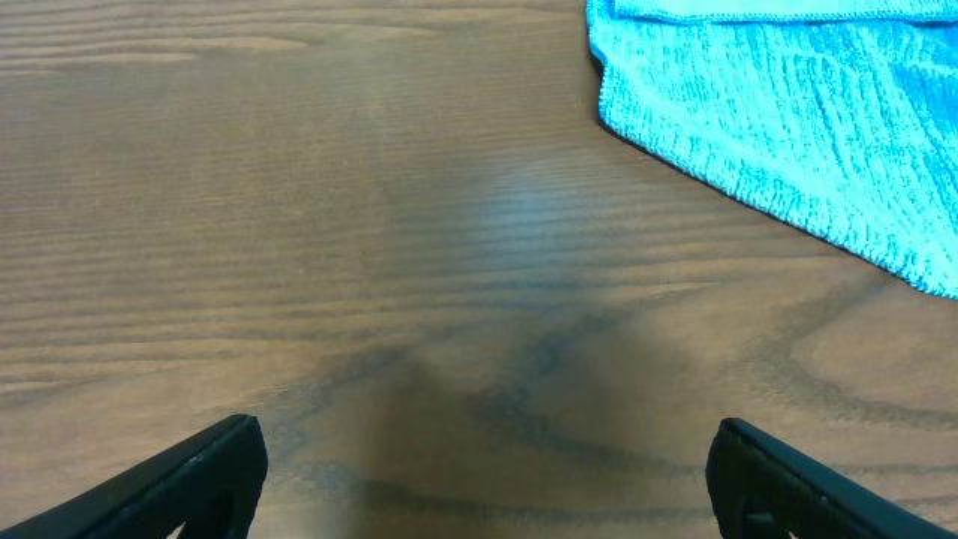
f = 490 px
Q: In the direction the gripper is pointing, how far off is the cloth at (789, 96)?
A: 20.3 centimeters forward.
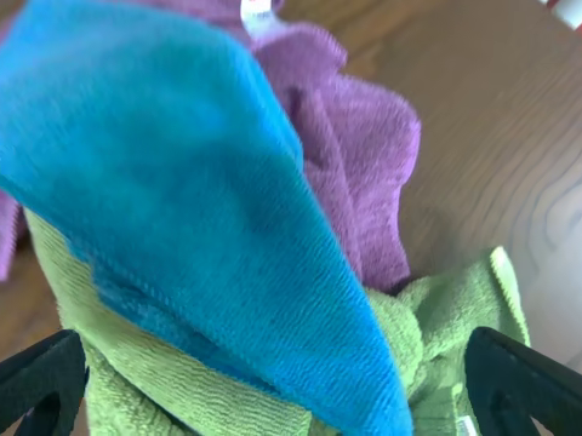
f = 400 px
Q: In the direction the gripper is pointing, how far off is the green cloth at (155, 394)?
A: 4.1 centimeters forward.
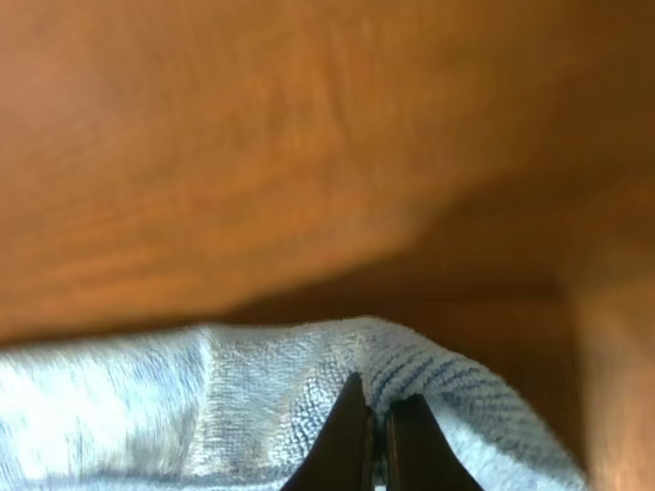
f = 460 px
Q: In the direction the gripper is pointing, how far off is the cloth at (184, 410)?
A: 5.5 centimeters forward.
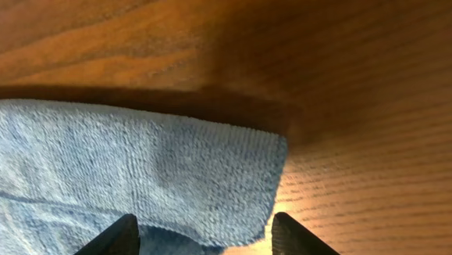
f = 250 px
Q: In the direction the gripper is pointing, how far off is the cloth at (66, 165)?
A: 3.7 centimeters forward.
